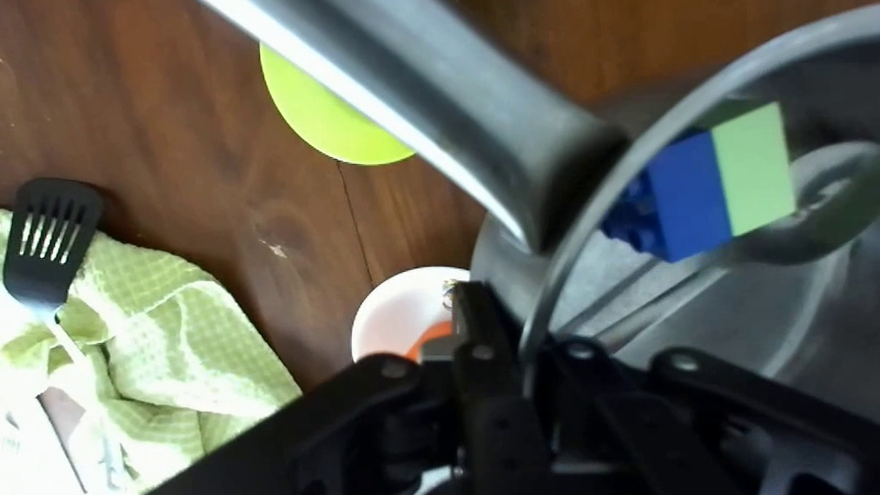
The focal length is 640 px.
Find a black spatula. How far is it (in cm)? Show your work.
Pixel: (49, 242)
Endpoints: (25, 306), (67, 180)
Apparent size = √((67 − 25)² + (306 − 180)²) = 133 px
True size ≈ 10.7 cm
Depth = focal length × true size / apparent size = 640 × 10.7 / 133 = 51.5 cm
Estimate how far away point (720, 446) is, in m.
0.112
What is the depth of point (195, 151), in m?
0.461
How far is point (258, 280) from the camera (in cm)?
49.1
